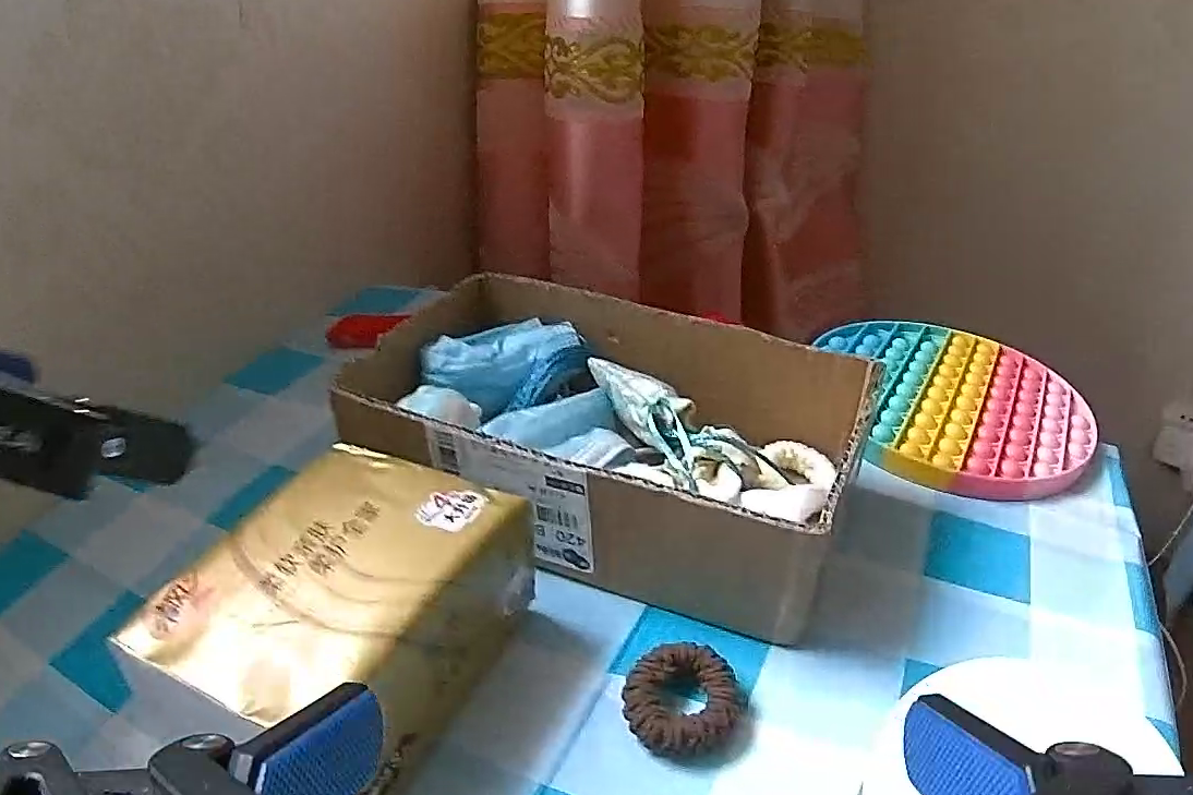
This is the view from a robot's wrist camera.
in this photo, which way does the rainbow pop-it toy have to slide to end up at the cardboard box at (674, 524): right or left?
left
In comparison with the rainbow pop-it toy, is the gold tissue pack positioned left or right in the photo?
left
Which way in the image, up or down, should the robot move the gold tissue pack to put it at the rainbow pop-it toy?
up
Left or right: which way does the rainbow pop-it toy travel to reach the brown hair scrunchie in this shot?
left
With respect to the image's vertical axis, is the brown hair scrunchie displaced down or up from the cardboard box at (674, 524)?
down
